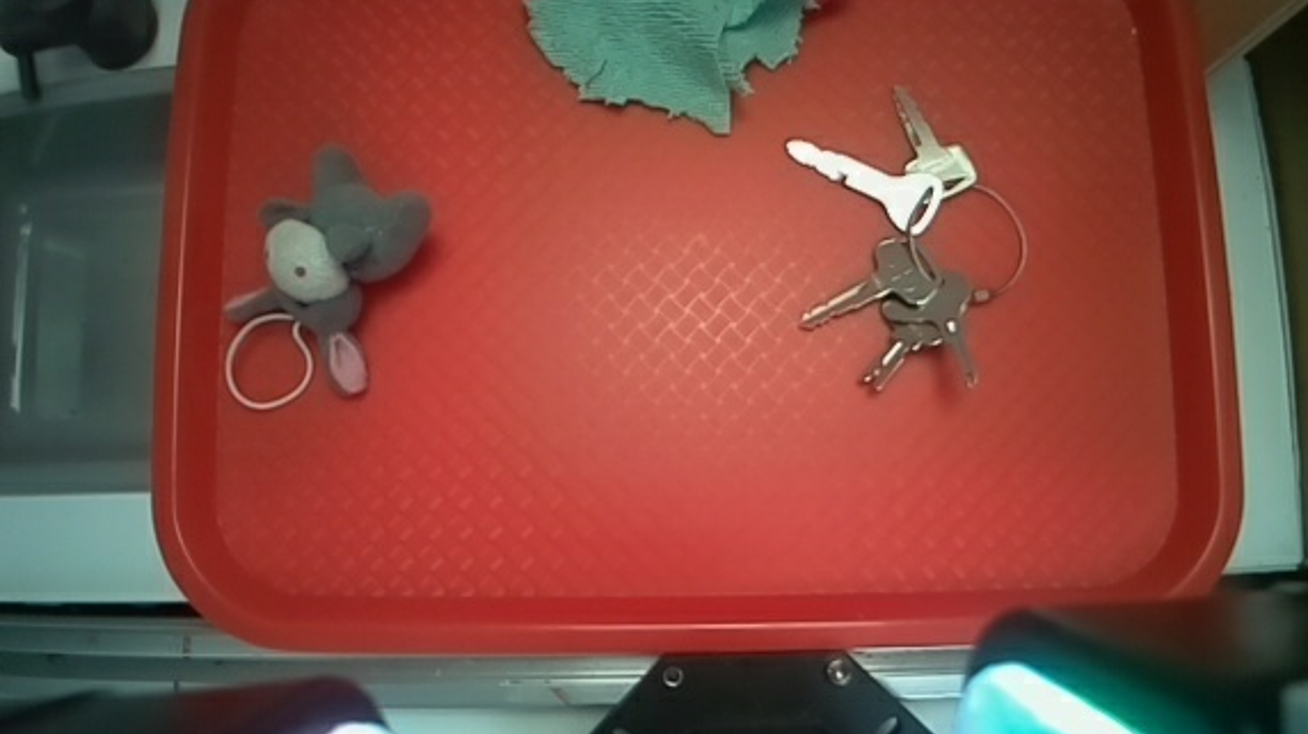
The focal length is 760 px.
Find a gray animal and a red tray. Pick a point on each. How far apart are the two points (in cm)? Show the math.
Gray animal: at (328, 259), depth ~ 25.9 cm
Red tray: at (687, 561), depth ~ 29.4 cm
Gap in the image plane ~ 16.6 cm
Depth gap = 29.4 - 25.9 = 3.5 cm
Distance = sqrt(gap in the image plane**2 + depth gap**2) = sqrt(16.6**2 + 3.5**2) = 17.0 cm
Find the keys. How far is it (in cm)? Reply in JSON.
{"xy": [913, 264], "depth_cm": 30.1}
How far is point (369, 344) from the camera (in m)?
0.298
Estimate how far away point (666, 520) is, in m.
0.295
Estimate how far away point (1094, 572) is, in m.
0.296
